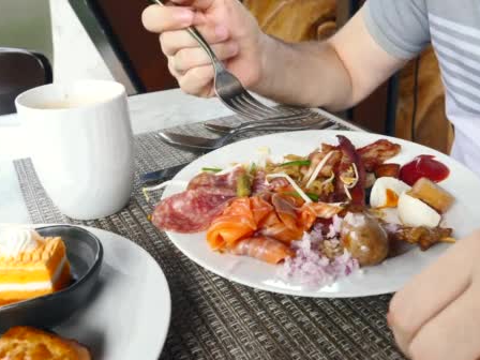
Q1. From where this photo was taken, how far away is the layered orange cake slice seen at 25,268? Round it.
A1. around 17 in

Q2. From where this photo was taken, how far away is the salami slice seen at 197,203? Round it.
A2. around 21 in

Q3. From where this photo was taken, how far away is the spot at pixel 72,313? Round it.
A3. around 17 in

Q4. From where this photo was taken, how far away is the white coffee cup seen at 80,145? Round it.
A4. around 21 in

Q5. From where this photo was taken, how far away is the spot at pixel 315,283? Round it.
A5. around 18 in

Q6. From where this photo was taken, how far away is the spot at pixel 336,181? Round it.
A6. around 23 in

